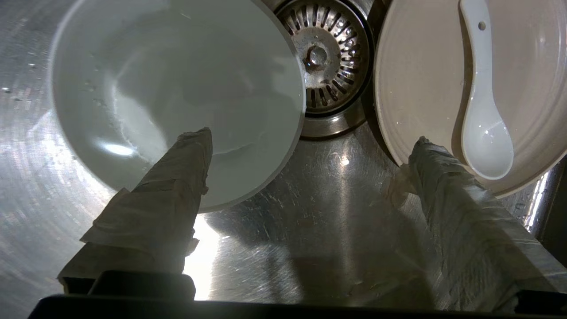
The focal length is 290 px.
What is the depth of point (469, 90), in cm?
22.2
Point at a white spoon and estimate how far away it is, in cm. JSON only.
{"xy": [485, 111], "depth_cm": 22.4}
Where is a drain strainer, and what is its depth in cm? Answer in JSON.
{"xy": [325, 57], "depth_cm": 19.9}
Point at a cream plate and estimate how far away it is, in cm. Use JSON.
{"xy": [421, 88], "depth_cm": 21.5}
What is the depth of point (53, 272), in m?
0.194
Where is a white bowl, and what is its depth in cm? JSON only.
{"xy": [177, 88], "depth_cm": 16.7}
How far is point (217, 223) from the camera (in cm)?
21.7
